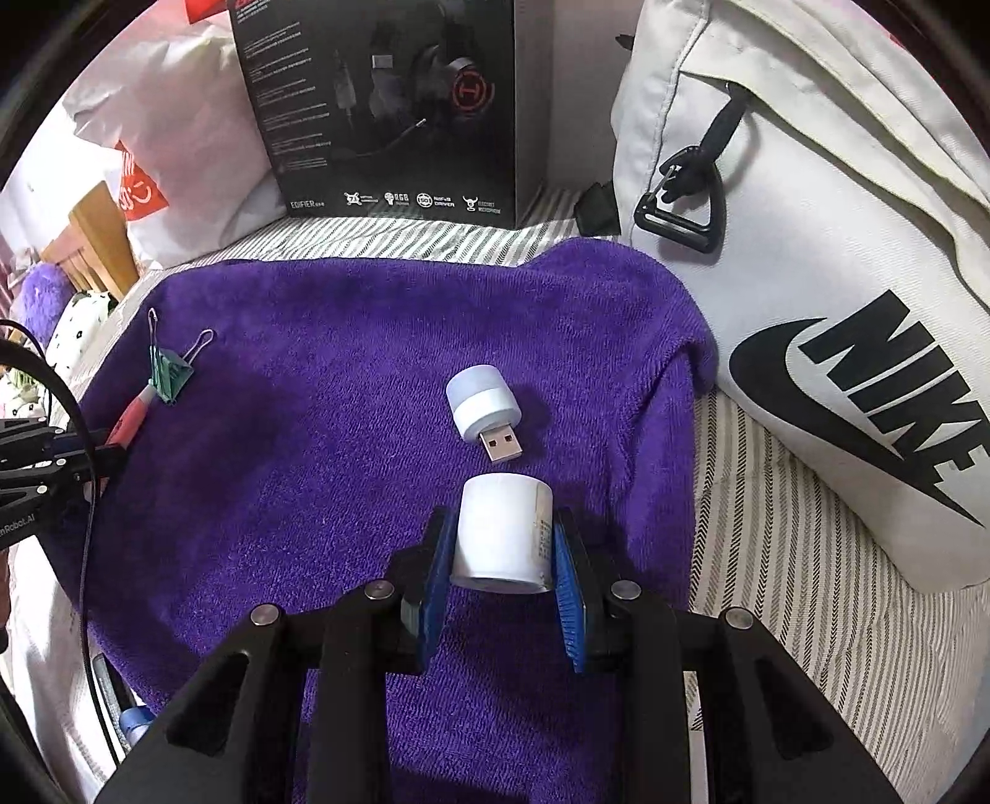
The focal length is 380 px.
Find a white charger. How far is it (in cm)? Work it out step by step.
Pixel: (486, 411)
Endpoints: (466, 369), (507, 460)
Span in pixels = √((507 - 466)² + (460 - 369)²) = 100 px
Actual span ≈ 3.5 cm
Depth = focal length · actual span / span in pixels = 380 · 3.5 / 100 = 13.3 cm
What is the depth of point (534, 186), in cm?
24.1
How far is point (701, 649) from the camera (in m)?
0.06
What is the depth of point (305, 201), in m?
0.25
